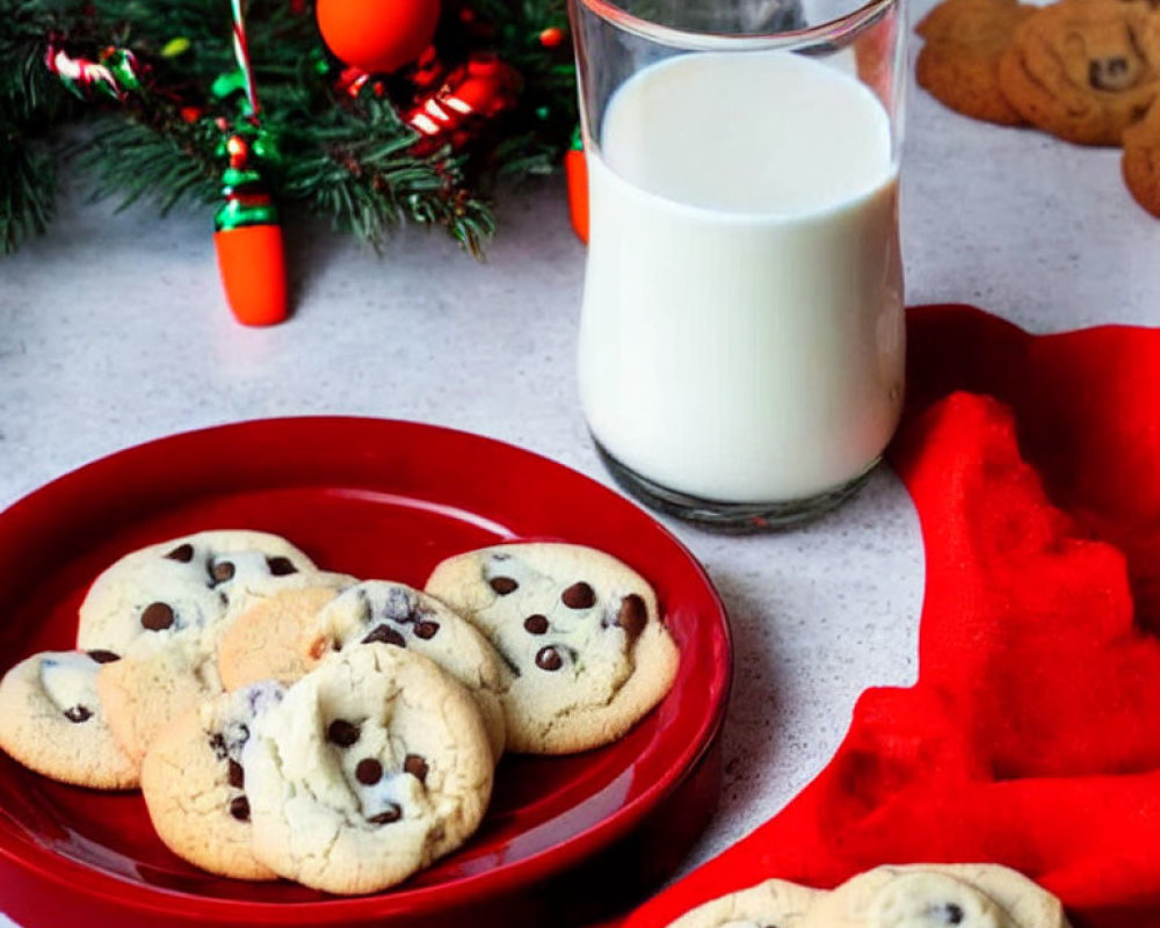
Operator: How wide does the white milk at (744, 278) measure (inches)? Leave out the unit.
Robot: 3.0
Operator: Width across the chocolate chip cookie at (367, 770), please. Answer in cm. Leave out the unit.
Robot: 5.9
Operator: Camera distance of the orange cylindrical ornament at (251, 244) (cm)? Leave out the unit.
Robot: 78.4
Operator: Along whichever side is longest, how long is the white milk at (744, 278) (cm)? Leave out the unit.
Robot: 10.9
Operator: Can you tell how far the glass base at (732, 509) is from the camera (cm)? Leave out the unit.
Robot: 72.7
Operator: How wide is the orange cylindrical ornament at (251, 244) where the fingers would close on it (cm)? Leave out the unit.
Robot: 1.8
